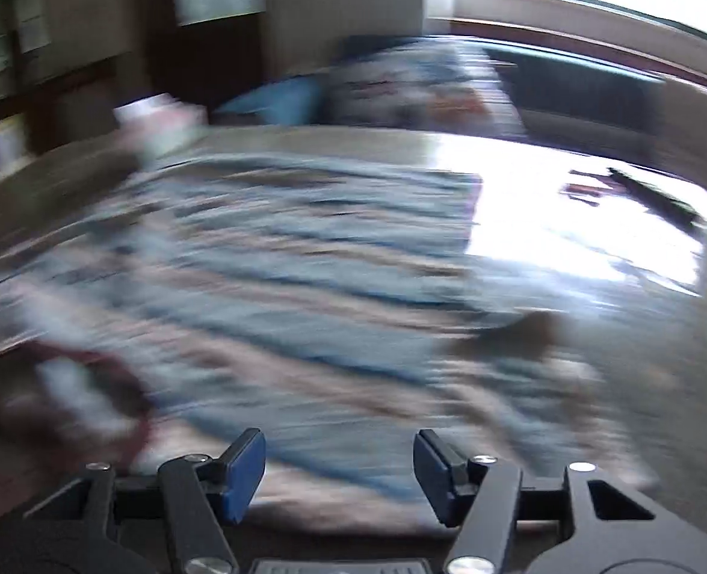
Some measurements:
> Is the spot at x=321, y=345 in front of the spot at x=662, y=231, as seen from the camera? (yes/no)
Yes
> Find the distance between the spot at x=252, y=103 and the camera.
55.6 in
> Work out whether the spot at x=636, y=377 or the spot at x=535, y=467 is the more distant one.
The spot at x=636, y=377
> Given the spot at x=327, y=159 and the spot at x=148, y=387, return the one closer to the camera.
The spot at x=148, y=387
